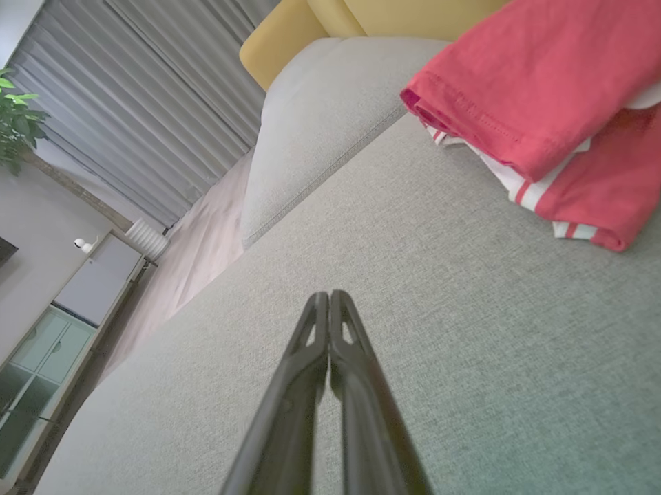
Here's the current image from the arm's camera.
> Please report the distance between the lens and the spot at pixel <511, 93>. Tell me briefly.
Maybe 18.9 centimeters.
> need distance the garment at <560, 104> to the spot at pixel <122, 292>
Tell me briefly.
Around 301.7 centimeters, point to point.
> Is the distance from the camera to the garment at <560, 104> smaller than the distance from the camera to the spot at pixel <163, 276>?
Yes.
